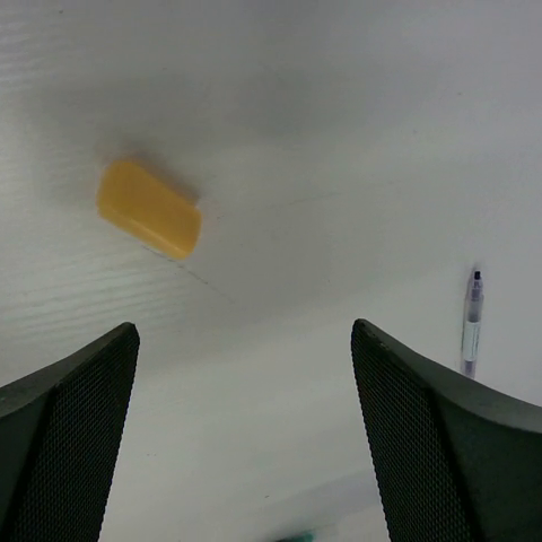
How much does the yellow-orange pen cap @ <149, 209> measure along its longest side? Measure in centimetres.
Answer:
4.1 cm
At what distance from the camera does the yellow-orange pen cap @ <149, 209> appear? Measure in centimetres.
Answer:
15.7 cm
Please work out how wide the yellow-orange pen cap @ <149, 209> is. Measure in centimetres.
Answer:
2.2 cm
